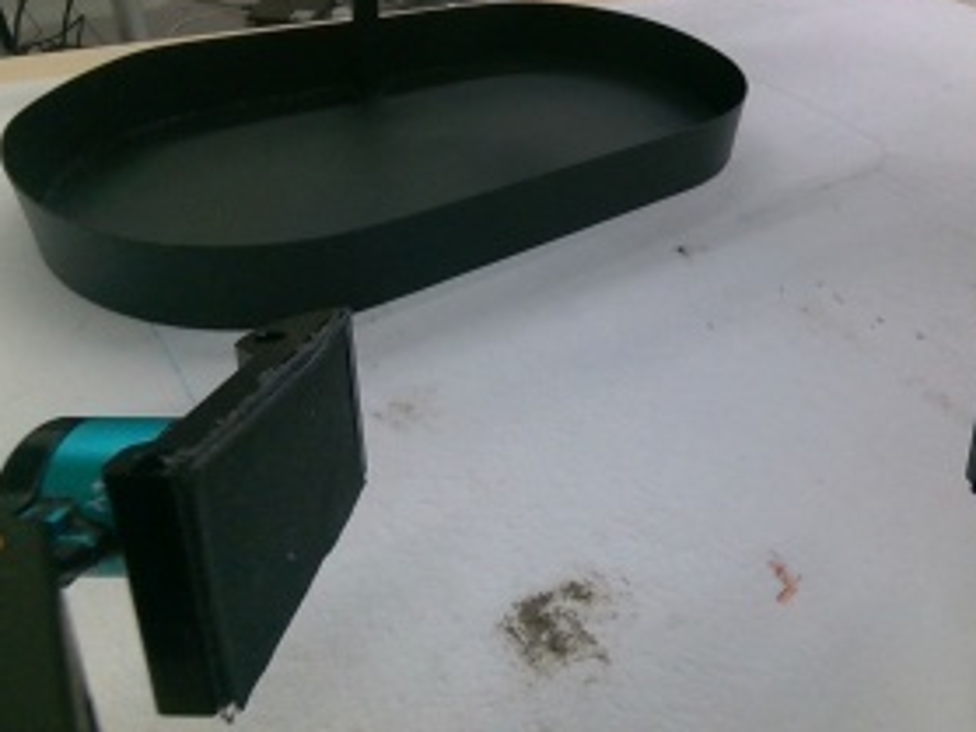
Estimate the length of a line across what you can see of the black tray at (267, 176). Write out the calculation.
True span ~ 28.4 cm
Opposite edges: (28, 218), (741, 91)
Span in pixels = sqrt((741 - 28)**2 + (218 - 91)**2) = 724 px
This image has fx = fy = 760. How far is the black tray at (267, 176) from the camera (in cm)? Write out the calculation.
Distance from the camera = focal length * true span / span in pixels = 760 * 28.4 / 724 = 29.8 cm
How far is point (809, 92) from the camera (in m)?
0.433
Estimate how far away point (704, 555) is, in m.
0.184
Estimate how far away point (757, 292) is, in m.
0.273
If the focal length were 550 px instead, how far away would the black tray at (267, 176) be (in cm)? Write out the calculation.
Distance from the camera = focal length * true span / span in pixels = 550 * 28.4 / 724 = 21.6 cm
